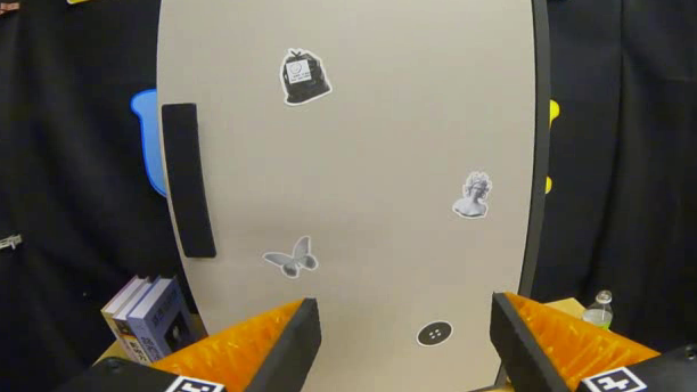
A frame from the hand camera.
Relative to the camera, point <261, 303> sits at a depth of 30 centimeters.
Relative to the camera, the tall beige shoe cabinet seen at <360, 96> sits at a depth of 26 centimeters.
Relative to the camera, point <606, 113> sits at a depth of 76 centimeters.
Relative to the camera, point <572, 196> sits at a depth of 82 centimeters.
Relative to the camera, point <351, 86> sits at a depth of 25 centimeters.
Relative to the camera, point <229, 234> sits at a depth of 28 centimeters.
